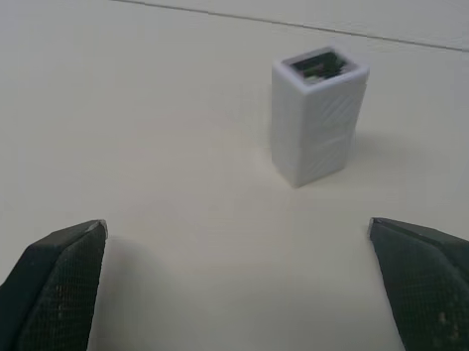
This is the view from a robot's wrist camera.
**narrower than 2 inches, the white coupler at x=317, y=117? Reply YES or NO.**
YES

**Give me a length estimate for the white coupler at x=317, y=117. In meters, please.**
Approximately 0.036 meters.

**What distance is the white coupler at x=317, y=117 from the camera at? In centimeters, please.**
Estimated at 9.6 centimeters.

